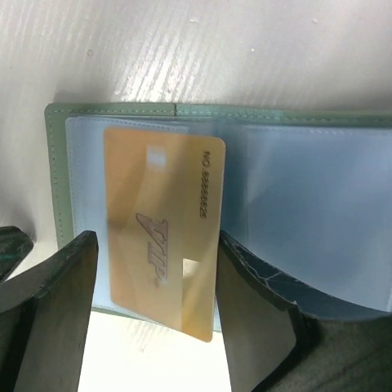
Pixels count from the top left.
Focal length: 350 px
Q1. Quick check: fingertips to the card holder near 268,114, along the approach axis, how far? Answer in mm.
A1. 30 mm.

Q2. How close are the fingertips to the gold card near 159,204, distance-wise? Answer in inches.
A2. 0.7 in.

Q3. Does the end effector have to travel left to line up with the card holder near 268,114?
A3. No.

